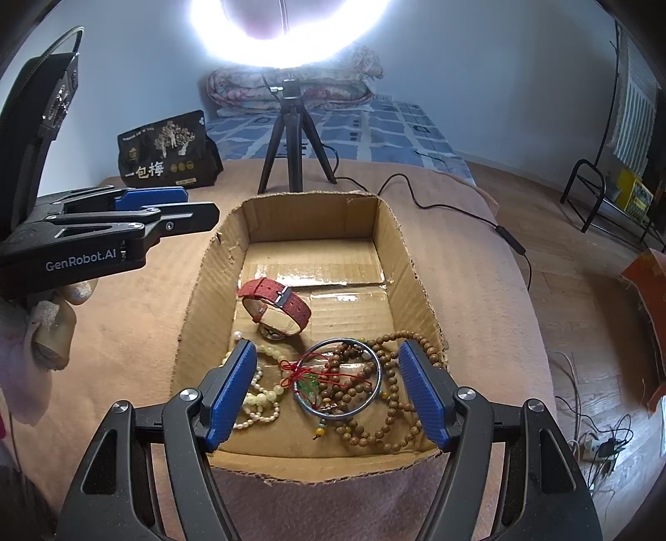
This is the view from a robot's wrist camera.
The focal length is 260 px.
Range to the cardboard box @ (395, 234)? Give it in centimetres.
~23.7 cm.
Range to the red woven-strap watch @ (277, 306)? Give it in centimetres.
~18.4 cm.
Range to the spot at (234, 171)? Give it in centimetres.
~47.0 cm.
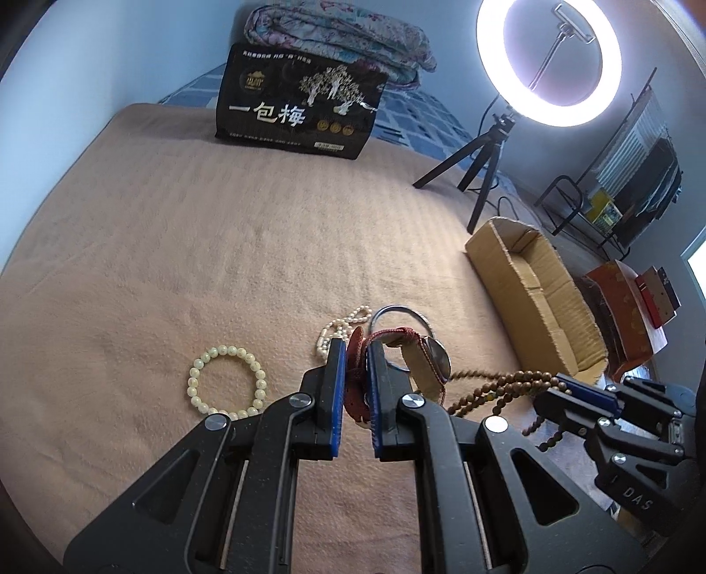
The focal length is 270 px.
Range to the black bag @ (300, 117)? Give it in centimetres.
~33.6 cm.
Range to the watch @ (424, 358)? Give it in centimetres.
~13.7 cm.
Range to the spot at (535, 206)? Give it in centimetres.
~167.8 cm.
